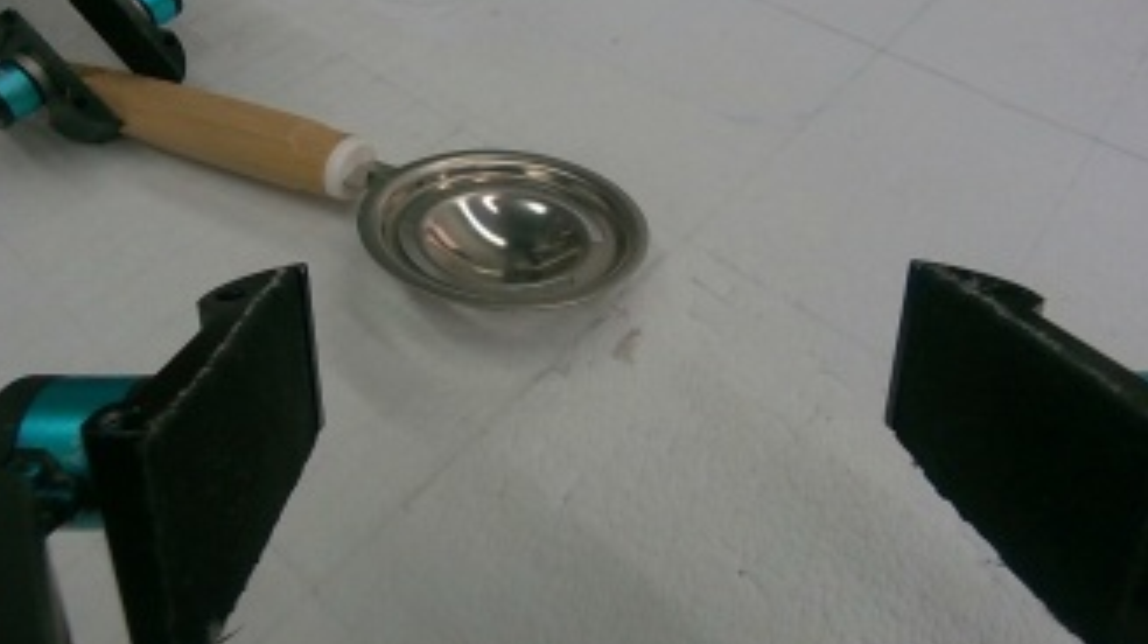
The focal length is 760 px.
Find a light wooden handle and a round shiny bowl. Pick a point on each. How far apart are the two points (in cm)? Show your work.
Light wooden handle: at (232, 134), depth ≈ 20.8 cm
Round shiny bowl: at (502, 229), depth ≈ 20.2 cm
Gap in the image plane ≈ 7.8 cm
Depth gap = 20.8 - 20.2 = 0.6 cm
Total distance = sqrt(gap in the image plane^2 + depth gap^2) = sqrt(7.8^2 + 0.6^2) = 7.8 cm
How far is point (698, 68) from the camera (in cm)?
26.2
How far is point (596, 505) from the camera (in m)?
0.16
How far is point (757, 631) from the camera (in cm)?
14.2
